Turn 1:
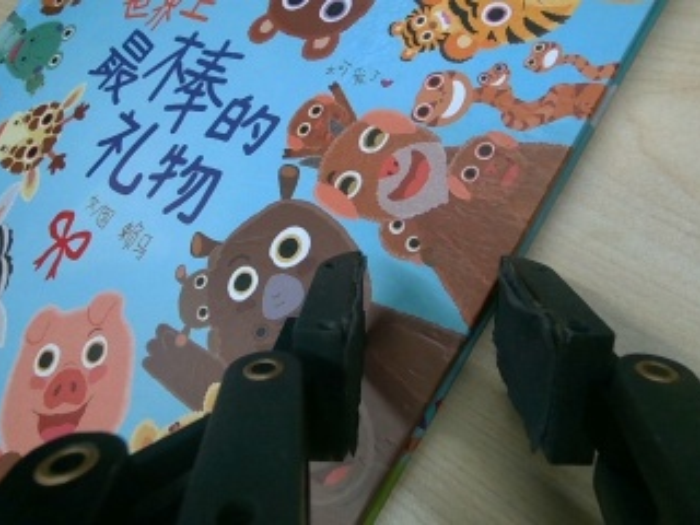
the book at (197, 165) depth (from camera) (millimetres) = 162
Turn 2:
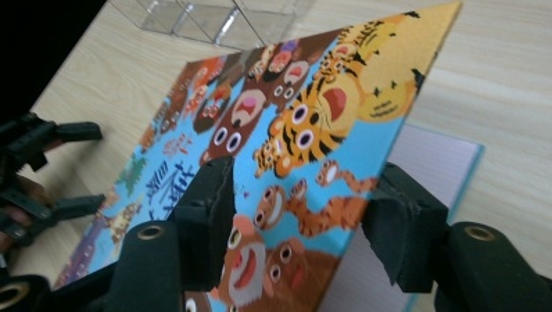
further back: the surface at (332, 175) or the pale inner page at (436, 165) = pale inner page at (436, 165)
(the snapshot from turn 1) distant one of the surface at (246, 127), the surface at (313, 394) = surface at (246, 127)
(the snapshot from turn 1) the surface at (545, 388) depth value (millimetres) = 69
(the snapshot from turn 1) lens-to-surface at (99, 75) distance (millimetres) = 203
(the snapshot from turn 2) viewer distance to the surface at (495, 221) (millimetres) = 158
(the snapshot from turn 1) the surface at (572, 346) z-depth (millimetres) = 64
